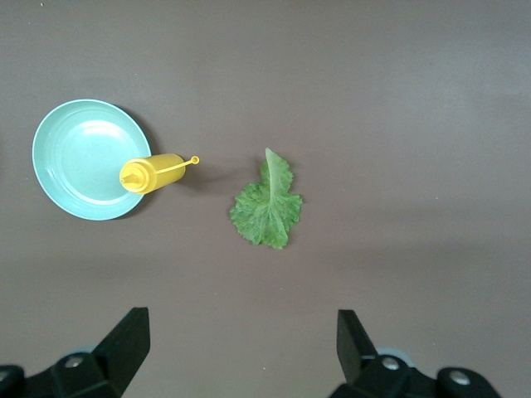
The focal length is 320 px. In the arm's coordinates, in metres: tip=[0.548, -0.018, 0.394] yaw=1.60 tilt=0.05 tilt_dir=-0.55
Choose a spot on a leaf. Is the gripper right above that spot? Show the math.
Leaf: at (264, 213)
Spot straight below the gripper: (265, 199)
Error right in the image ≈ -0.003 m
Error up in the image ≈ -0.024 m
Image right, in the arm's axes = (cos(yaw), sin(yaw)) = (cos(1.60), sin(1.60)) = (-0.029, 1.000)
Image up, in the arm's axes = (-sin(yaw), cos(yaw)) = (-1.000, -0.029)
Move = error right × image right + error up × image up = -0.003 × (-0.029, 1.000) + (-0.024) × (-1.000, -0.029) = (0.024, -0.002) m
New position = tip + move = (0.548, -0.018) + (0.024, -0.002) = (0.572, -0.020) m
Distance to move = √(0.024² + (-0.002)²) = 0.024 m
Lined up (within 0.02 m)? 0.024 ≥ 0.02, so no
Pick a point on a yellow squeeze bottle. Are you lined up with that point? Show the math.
Yellow squeeze bottle: at (144, 174)
Spot straight below the gripper: (265, 199)
Error right in the image ≈ -0.147 m
Error up in the image ≈ 0.054 m
Image right, in the arm's axes = (cos(yaw), sin(yaw)) = (cos(1.60), sin(1.60)) = (-0.029, 1.000)
Image up, in the arm's axes = (-sin(yaw), cos(yaw)) = (-1.000, -0.029)
Move = error right × image right + error up × image up = -0.147 × (-0.029, 1.000) + 0.054 × (-1.000, -0.029) = (-0.050, -0.149) m
New position = tip + move = (0.548, -0.018) + (-0.050, -0.149) = (0.498, -0.167) m
Distance to move = √((-0.050)² + (-0.149)²) = 0.157 m
Lined up (within 0.02 m)? 0.157 ≥ 0.02, so no
